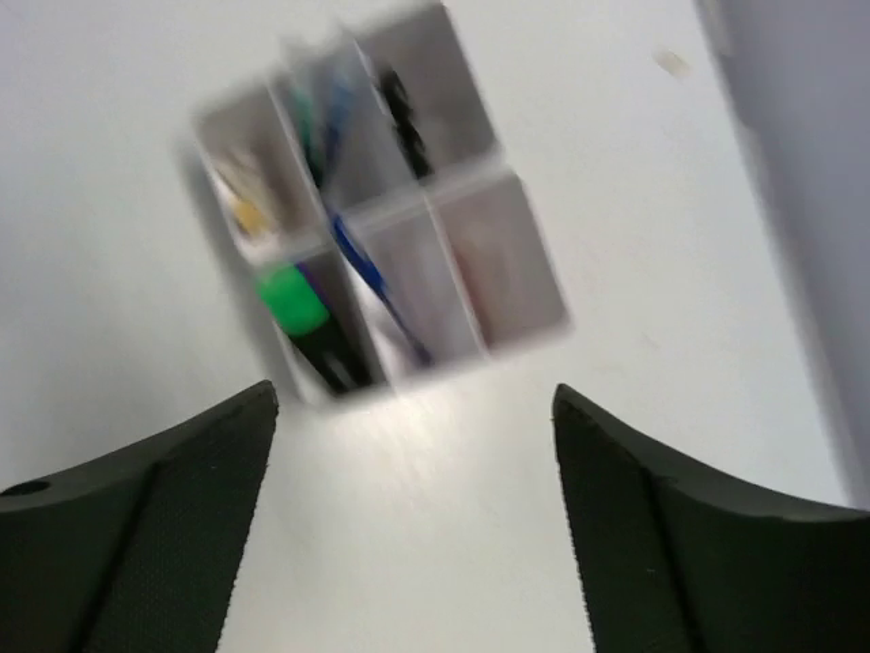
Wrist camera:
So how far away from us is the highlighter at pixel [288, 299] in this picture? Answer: 28.9 cm
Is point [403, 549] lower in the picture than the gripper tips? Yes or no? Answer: Yes
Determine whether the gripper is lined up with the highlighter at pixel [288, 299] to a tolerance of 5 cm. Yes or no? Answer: No
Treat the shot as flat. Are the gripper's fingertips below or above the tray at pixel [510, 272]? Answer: Below
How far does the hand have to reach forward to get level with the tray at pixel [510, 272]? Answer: 15.5 cm
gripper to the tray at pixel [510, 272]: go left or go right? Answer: Right
